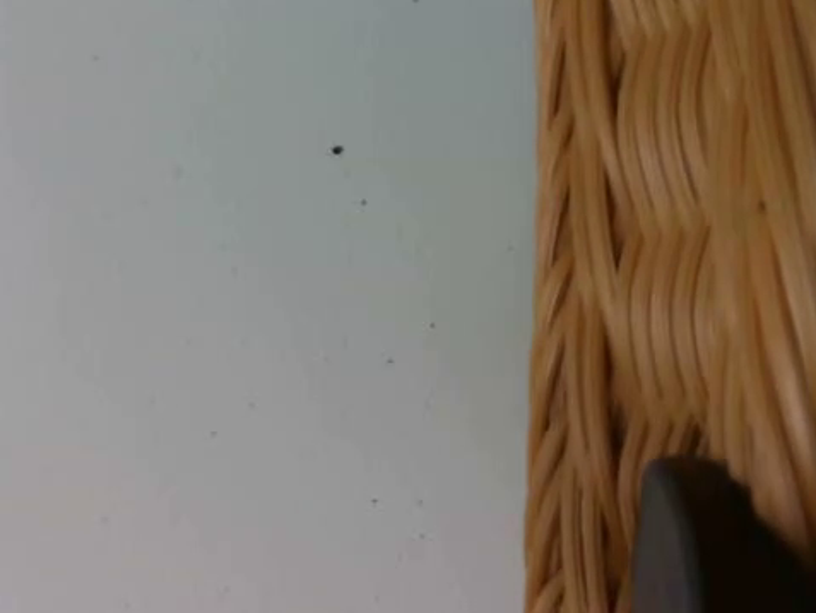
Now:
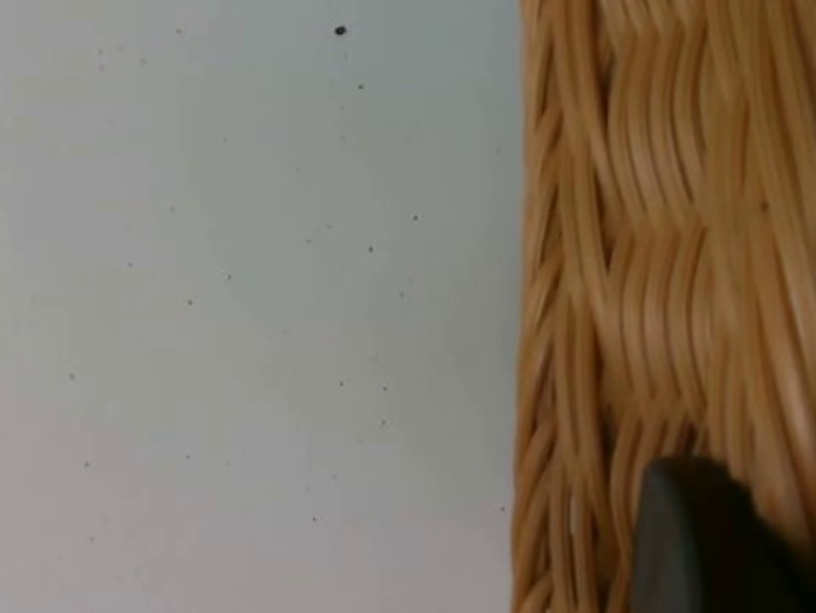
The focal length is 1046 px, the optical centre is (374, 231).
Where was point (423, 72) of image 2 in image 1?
[425, 183]
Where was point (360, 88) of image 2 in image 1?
[362, 206]
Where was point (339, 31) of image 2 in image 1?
[337, 153]
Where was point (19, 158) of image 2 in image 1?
[28, 314]
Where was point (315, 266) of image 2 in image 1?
[331, 389]
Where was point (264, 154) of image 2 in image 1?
[270, 283]
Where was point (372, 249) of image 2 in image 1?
[387, 366]
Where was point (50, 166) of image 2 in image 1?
[59, 319]
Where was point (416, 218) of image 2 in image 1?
[431, 329]
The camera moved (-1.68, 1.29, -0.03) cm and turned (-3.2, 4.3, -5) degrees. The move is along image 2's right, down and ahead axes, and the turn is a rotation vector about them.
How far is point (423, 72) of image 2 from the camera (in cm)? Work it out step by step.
In image 1: (425, 183)
Lens distortion: small
With the camera's turn undone = (425, 183) rotated by (3.2, -4.3, 5) degrees = (353, 126)
Disparity in x = 353 - 423 = -70 px
Pixels from centre = 353 - 374 = -21 px
Depth = (focal length · move right - pixels from centre · move ahead) / disparity = (1046 · (-1.68) - (-21) · (-0.03)) / (-70) = (-1757.28 - 0.63) / (-70) = -1757.91 / (-70) = 25.1 cm
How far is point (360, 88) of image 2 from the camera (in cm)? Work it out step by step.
In image 1: (362, 206)
Lens distortion: small
With the camera's turn undone = (362, 206) rotated by (3.2, -4.3, 5) degrees = (288, 143)
Disparity in x = 288 - 360 = -72 px
Pixels from centre = 288 - 374 = -86 px
Depth = (focal length · move right - pixels from centre · move ahead) / disparity = (1046 · (-1.68) - (-86) · (-0.03)) / (-72) = (-1757.28 - 2.58) / (-72) = -1759.86 / (-72) = 24.4 cm
